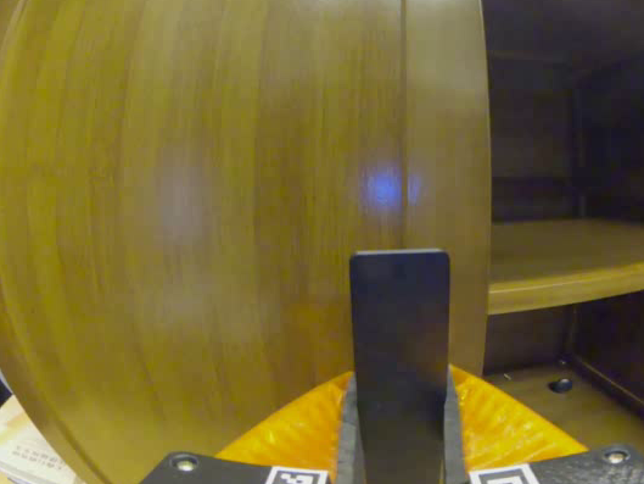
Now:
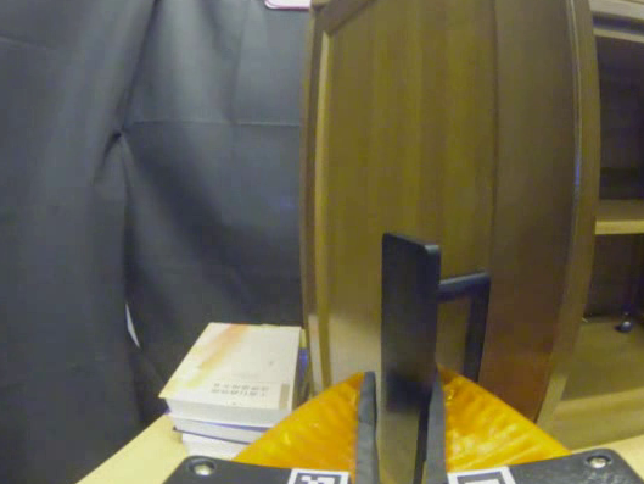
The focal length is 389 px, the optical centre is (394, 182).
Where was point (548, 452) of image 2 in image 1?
on the gripper
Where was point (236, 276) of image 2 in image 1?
hidden
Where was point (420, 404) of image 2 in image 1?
on the gripper
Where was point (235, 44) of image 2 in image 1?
hidden
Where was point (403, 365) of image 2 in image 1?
on the gripper
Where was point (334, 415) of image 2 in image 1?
on the gripper
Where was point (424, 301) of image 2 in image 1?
on the gripper
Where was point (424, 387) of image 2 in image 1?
on the gripper
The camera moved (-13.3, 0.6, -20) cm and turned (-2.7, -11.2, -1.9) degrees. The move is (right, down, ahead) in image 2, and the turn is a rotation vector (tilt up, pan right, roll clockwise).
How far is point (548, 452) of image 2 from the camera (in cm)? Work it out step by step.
Same point in image 1: it moves with the camera, so can't triangulate
Depth by eye ≈ 6.8 cm
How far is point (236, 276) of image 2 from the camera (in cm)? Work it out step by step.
Same point in image 1: hidden, so can't triangulate
Depth by eye ≈ 86.3 cm
